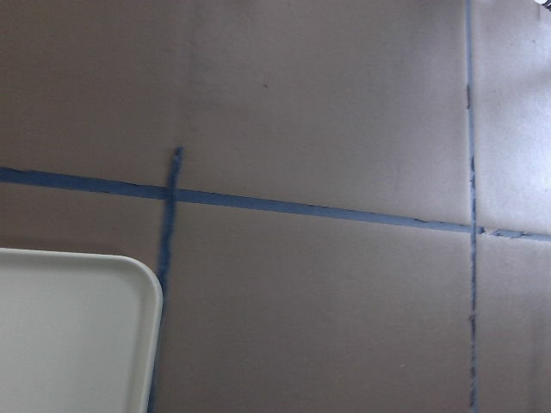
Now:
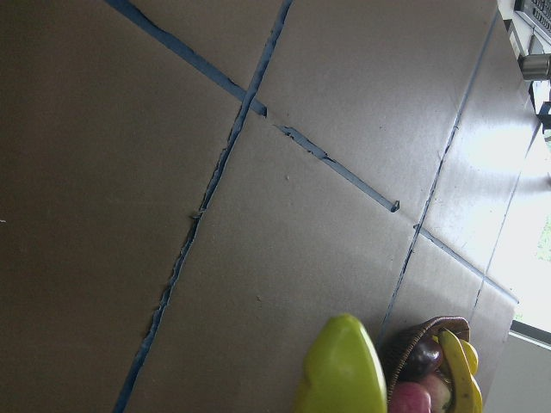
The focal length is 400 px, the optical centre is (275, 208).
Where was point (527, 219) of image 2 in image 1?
out of view
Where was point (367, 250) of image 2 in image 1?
hidden
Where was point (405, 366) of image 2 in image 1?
out of view
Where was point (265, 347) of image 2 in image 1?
out of view
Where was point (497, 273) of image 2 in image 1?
out of view
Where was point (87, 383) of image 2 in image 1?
out of view
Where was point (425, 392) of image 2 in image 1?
out of view
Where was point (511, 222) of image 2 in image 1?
out of view
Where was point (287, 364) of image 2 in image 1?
out of view
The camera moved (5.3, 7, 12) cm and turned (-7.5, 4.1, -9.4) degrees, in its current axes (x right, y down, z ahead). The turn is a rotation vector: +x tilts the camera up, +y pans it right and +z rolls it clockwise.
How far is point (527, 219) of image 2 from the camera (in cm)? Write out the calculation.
In image 1: out of view, so can't triangulate
Depth ≈ 107.2 cm
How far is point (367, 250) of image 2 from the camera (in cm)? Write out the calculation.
In image 1: hidden, so can't triangulate
Depth ≈ 53.2 cm
